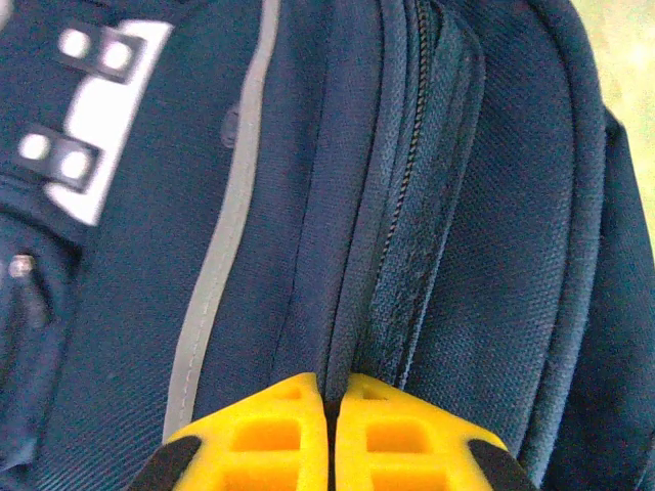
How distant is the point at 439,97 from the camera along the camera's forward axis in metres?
0.087

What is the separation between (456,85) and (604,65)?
188 mm

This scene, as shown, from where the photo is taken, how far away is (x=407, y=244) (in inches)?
3.37

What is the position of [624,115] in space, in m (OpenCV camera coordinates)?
(0.157, -0.069, 0.210)

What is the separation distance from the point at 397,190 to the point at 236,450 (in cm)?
5.6

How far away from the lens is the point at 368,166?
0.082 metres

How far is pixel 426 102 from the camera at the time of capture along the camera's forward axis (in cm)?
8.5

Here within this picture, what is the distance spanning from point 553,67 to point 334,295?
7.4cm

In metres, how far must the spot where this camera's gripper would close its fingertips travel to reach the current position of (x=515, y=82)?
0.082

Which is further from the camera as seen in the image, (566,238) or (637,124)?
(637,124)

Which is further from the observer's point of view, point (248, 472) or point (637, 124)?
point (637, 124)

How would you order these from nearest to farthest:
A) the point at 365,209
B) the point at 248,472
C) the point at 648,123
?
the point at 248,472 → the point at 365,209 → the point at 648,123

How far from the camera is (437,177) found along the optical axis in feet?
0.285

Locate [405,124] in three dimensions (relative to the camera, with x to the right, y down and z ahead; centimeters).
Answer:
(1.6, -2.5, 8.3)

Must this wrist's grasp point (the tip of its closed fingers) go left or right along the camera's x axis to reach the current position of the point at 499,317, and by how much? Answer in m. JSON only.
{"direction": "right", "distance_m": 0.037}

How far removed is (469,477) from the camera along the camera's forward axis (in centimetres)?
5.4

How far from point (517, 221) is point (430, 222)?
21mm

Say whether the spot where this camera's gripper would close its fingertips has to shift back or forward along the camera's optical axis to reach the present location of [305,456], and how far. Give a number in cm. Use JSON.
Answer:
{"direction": "back", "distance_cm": 3.7}

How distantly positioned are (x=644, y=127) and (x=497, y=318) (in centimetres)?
19.1

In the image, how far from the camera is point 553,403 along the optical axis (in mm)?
82

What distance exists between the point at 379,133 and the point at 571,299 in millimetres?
53

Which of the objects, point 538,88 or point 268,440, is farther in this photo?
point 538,88

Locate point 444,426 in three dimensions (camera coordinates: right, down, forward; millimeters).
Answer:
(20, 30, 67)

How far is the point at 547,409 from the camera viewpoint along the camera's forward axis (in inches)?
3.24

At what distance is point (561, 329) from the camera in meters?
0.084

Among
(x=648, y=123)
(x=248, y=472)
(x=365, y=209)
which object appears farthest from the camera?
(x=648, y=123)

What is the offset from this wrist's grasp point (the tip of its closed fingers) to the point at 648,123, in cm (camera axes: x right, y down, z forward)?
(16.6, -9.3, 11.2)
